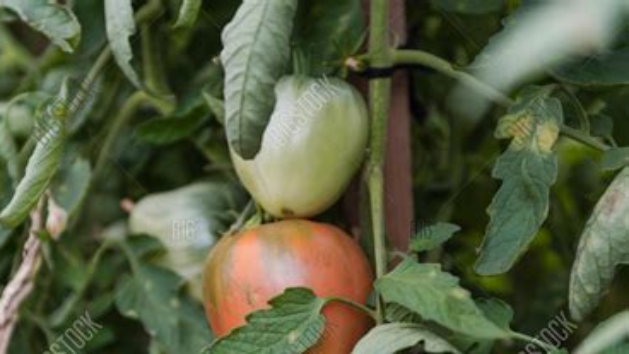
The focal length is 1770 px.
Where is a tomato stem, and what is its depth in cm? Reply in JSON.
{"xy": [482, 88], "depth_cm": 72.8}
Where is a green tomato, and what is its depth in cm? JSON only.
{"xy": [306, 147], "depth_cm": 71.7}
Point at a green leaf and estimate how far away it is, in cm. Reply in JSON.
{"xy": [522, 180], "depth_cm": 68.5}
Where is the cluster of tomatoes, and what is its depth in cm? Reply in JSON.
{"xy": [276, 264], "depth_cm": 71.3}
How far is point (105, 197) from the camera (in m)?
0.91
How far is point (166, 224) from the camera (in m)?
0.82
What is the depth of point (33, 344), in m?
0.89
